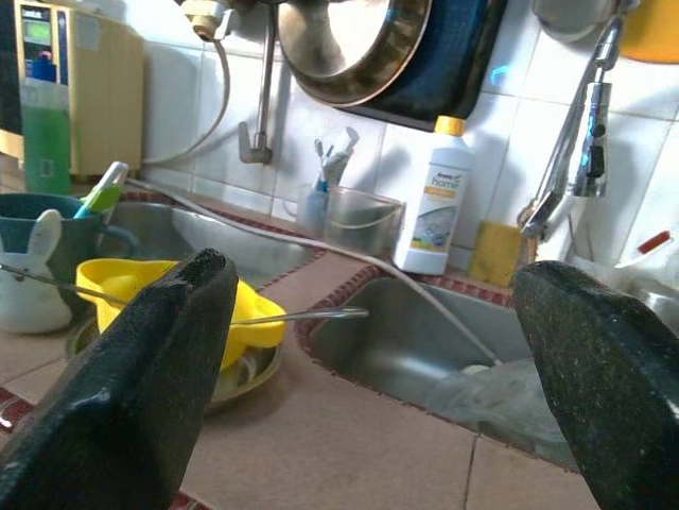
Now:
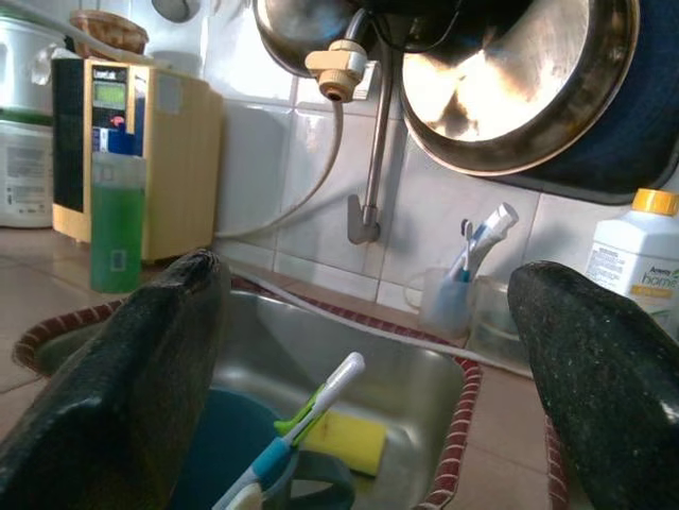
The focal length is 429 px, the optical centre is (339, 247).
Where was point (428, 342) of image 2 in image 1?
[294, 237]
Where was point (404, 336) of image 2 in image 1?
[279, 234]
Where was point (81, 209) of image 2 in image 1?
[21, 133]
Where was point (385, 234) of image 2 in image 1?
[276, 158]
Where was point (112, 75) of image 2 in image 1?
[39, 15]
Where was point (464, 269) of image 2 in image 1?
[321, 180]
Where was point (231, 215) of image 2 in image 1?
[157, 144]
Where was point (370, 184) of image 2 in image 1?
[260, 115]
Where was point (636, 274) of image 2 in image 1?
[428, 178]
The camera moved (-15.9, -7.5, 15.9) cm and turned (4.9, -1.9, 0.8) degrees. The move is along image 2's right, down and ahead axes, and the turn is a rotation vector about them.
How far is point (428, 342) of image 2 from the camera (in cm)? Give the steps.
Match in image 1: (294, 237)
Lens distortion: small
Without the rotation = (294, 237) rotated by (-4.9, 1.9, -0.8) degrees = (308, 274)
Parallax in x = 308 - 428 = -120 px
Pixels from centre = 308 - 339 = -31 px
Depth = (focal length * move right - pixels from centre * move ahead) / parallax = (429 * (-15.9) - (-31) * 15.9) / (-120) = (-6821.1 - (-492.9)) / (-120) = -6328.2 / (-120) = 52.7 cm
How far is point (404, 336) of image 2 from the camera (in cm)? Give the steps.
Match in image 1: (279, 234)
Lens distortion: small
Without the rotation = (279, 234) rotated by (-4.9, 1.9, -0.8) degrees = (293, 271)
Parallax in x = 293 - 404 = -111 px
Pixels from centre = 293 - 339 = -46 px
Depth = (focal length * move right - pixels from centre * move ahead) / parallax = (429 * (-15.9) - (-46) * 15.9) / (-111) = (-6821.1 - (-731.4)) / (-111) = -6089.7 / (-111) = 54.9 cm
